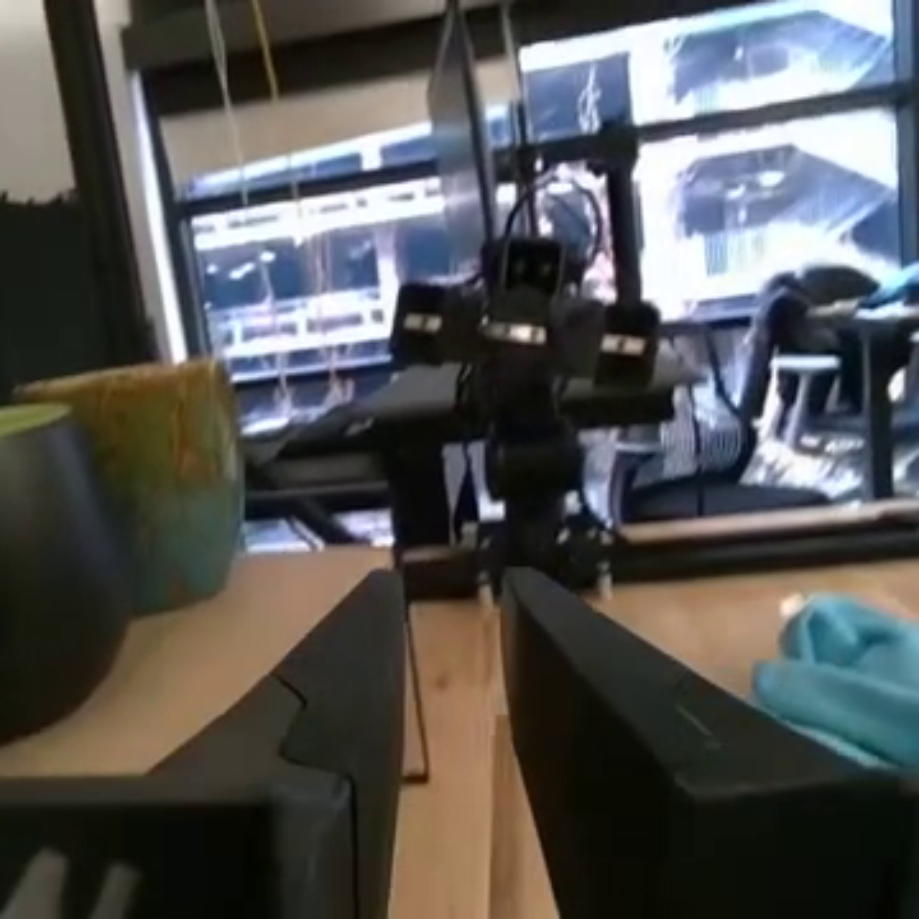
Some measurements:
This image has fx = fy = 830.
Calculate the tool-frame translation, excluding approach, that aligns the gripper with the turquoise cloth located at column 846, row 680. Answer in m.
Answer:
Move the gripper 0.243 m right and 0.216 m down.
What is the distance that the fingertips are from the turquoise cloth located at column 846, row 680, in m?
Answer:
I estimate 0.434 m.
